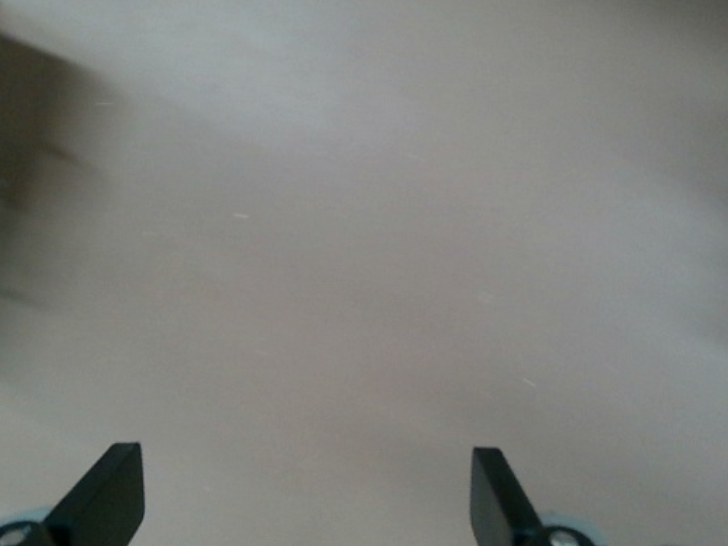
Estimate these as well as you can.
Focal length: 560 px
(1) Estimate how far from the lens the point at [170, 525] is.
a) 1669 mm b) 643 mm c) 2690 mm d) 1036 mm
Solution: b) 643 mm
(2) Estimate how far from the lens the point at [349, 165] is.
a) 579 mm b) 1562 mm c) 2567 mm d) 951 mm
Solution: a) 579 mm
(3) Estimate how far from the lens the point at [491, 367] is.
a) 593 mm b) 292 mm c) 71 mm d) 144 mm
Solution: a) 593 mm
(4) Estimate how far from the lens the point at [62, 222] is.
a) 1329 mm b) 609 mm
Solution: b) 609 mm
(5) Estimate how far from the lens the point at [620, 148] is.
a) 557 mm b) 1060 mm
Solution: a) 557 mm
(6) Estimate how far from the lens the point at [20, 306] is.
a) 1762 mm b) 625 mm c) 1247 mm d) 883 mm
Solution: b) 625 mm
